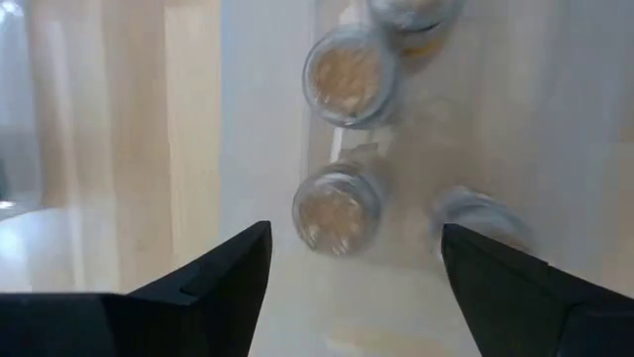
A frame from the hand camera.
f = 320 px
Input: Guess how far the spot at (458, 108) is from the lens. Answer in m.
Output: 0.166 m
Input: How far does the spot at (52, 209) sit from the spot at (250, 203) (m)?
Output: 0.166 m
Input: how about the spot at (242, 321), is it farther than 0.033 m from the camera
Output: yep
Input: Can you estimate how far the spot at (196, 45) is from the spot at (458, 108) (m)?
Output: 0.157 m
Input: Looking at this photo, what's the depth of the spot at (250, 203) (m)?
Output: 0.204 m
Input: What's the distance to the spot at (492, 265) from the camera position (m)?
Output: 0.077 m
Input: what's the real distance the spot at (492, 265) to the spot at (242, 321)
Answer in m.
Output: 0.063 m
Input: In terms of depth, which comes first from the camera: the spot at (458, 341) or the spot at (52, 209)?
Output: the spot at (458, 341)
